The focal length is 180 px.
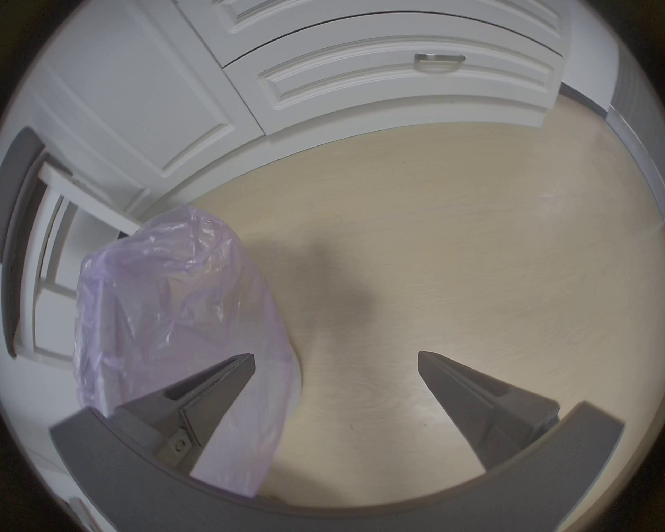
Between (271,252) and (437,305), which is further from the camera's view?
(271,252)

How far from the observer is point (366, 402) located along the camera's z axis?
20.5 cm

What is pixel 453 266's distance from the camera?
0.23 meters

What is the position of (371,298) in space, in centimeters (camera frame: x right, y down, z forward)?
(5.7, 4.5, 25.3)

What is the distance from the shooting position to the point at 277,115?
1.008 feet

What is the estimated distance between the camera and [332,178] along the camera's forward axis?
35.2cm

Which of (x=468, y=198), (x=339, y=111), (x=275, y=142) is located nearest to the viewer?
(x=468, y=198)

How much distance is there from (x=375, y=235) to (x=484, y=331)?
0.21 m

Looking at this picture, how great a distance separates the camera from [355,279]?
0.27 meters

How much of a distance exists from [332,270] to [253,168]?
0.39 meters

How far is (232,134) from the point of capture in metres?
0.33

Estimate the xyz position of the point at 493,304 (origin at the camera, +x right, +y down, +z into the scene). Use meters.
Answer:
(0.224, 0.053, 0.196)

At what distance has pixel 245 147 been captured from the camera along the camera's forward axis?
0.37m

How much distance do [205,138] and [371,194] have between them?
1.362ft

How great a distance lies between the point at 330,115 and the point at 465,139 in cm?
31.1

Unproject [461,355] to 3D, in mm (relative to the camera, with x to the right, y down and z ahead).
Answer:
(170, 117, 190)

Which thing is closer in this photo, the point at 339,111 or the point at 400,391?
the point at 400,391

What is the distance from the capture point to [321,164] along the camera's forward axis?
0.38m

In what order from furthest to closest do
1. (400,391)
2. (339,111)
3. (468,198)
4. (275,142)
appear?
1. (275,142)
2. (339,111)
3. (468,198)
4. (400,391)

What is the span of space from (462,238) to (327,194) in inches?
9.99

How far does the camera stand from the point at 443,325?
0.692ft

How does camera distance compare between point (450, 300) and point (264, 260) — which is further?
point (264, 260)

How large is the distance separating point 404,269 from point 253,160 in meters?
0.46
